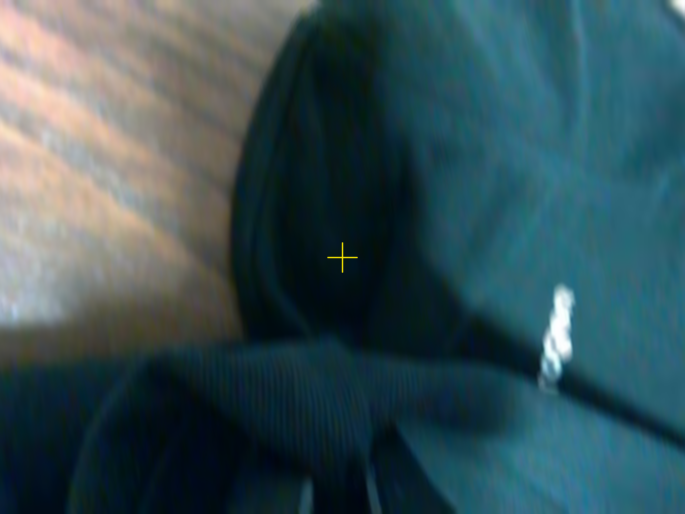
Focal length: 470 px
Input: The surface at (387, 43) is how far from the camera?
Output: 0.151 meters.
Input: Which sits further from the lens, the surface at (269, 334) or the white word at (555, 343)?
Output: The white word at (555, 343).
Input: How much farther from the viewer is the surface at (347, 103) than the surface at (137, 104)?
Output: 0.025 meters.
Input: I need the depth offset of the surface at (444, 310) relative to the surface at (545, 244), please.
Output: -0.024 meters.
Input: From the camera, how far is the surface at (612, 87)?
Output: 0.195 meters.
